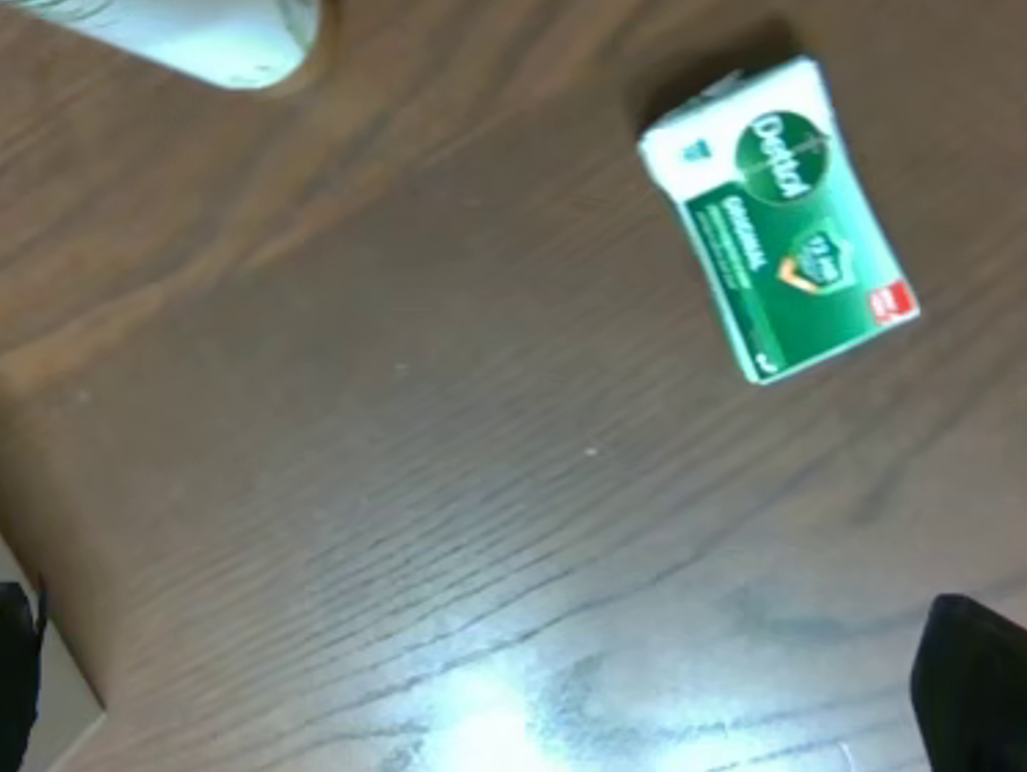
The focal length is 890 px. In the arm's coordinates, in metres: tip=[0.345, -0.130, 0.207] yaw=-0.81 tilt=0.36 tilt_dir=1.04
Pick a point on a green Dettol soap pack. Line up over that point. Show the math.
Green Dettol soap pack: at (745, 149)
Going straight down, the gripper lands at: (539, 382)
Gap right in the image ≈ 0.061 m
Gap up in the image ≈ 0.076 m
Image right, in the arm's axes = (cos(yaw), sin(yaw)) = (cos(-0.81), sin(-0.81)) = (0.689, -0.724)
Image up, in the arm's axes = (-sin(yaw), cos(yaw)) = (0.724, 0.689)
Move = gap right × image right + gap up × image up = 0.061 × (0.689, -0.724) + 0.076 × (0.724, 0.689) = (0.097, 0.008) m
Goal = tip + move = (0.345, -0.130) + (0.097, 0.008) = (0.442, -0.122) m
Distance to move = √(0.097² + 0.008²) = 0.097 m
Lined up before the move (within 0.02 m)? 0.097 ≥ 0.02, so no
